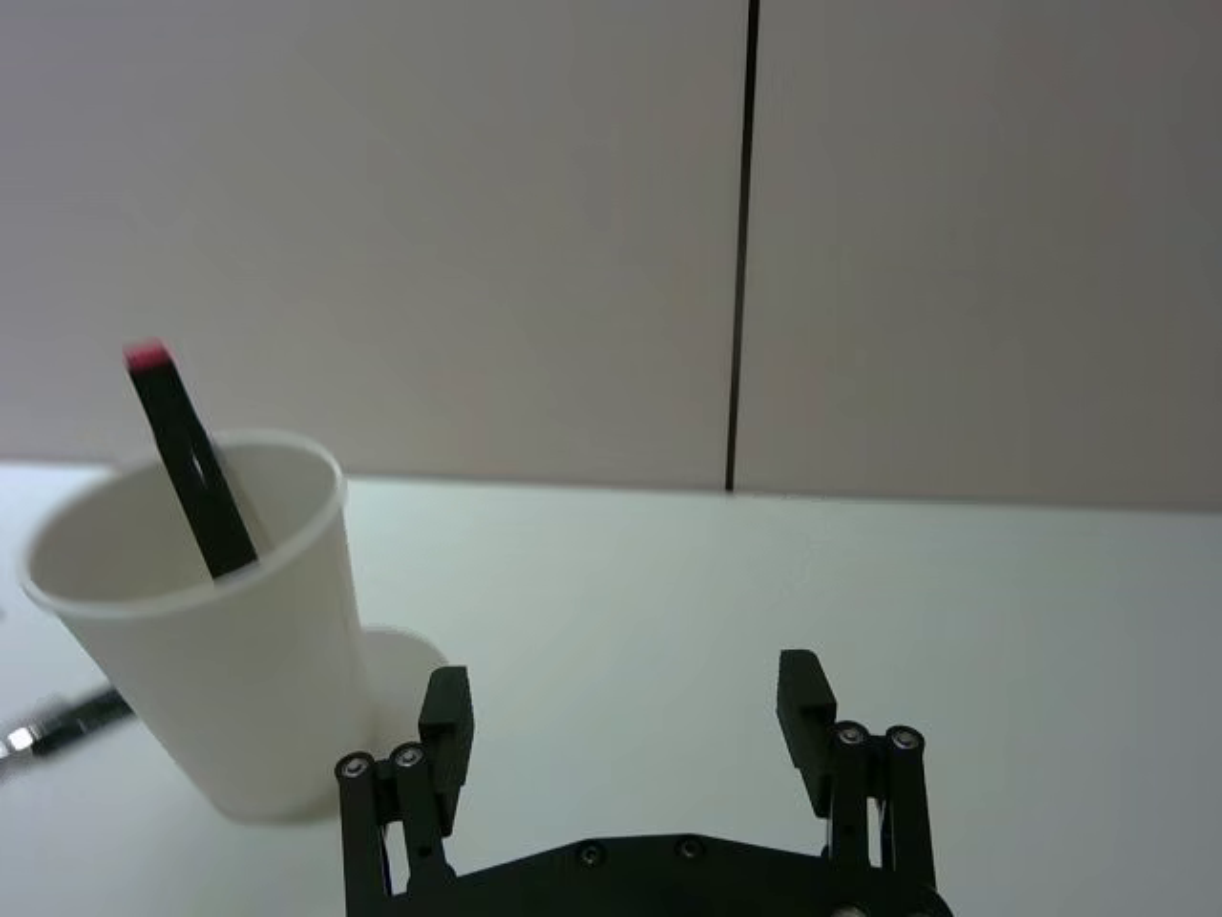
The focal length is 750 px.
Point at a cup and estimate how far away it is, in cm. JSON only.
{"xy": [239, 669], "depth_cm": 22.3}
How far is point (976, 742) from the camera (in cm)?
30.5
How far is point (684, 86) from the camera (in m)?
0.312
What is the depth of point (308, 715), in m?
0.251
